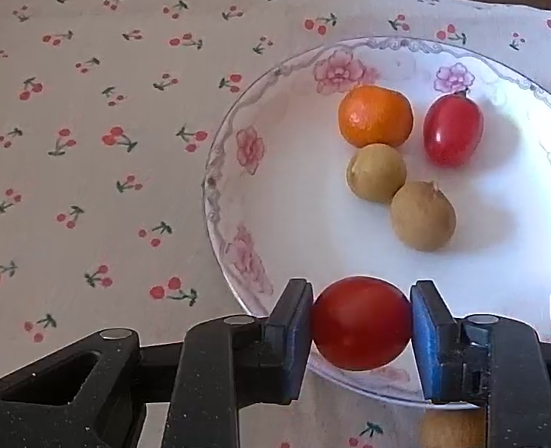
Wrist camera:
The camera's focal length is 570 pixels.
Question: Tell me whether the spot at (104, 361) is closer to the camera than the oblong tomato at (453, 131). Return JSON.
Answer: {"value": true}

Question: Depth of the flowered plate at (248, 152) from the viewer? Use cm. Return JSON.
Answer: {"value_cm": 24.4}

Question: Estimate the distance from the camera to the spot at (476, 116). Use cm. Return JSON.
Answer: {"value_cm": 25.0}

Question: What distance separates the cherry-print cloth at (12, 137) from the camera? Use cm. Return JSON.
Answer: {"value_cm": 26.8}

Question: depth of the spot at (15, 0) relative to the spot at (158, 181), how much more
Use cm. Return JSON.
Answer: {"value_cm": 6.5}

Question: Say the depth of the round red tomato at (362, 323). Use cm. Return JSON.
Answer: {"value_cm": 13.6}

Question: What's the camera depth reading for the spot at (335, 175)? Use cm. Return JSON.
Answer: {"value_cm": 25.8}

